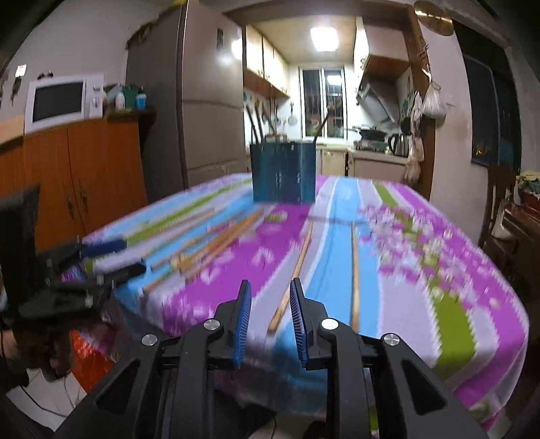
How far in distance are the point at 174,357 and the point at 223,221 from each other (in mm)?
330

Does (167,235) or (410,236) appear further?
(167,235)

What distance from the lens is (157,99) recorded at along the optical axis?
0.82 metres

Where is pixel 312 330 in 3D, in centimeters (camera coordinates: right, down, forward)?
(1.7, 4.1, 7.6)

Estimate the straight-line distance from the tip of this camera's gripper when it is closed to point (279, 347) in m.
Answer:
0.05

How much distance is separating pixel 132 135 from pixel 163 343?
43.06 inches

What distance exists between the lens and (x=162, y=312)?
0.575 ft

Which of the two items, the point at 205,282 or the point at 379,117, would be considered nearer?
the point at 205,282

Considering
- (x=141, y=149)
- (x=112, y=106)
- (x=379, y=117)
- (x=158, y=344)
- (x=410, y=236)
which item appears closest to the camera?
(x=158, y=344)

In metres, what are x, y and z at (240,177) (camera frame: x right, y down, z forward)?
(-0.117, -0.221, 0.846)

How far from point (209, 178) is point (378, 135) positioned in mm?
1804

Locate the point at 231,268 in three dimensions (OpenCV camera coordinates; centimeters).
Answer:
(-4.4, 4.5, 23.6)

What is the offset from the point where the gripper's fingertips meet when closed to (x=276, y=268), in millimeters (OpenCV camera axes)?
(7, 7, 105)

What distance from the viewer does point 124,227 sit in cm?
38.2

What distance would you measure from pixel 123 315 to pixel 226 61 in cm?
134.5

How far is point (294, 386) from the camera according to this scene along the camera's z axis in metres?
0.14

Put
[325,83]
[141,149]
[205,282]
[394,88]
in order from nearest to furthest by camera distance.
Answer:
[205,282]
[141,149]
[394,88]
[325,83]

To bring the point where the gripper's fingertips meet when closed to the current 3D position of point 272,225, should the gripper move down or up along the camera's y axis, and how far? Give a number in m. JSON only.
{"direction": "up", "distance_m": 0.045}

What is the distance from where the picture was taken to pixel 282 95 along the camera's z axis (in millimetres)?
2799

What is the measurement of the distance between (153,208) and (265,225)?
1.105 feet

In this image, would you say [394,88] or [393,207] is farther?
[394,88]

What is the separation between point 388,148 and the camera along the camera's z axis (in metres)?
1.58

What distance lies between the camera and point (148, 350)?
2.29 inches

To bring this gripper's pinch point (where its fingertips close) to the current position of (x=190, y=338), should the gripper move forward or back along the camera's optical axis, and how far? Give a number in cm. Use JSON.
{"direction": "back", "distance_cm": 6.2}

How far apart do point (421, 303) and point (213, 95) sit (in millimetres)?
1206

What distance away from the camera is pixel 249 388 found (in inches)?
6.40

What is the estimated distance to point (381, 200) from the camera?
471 millimetres
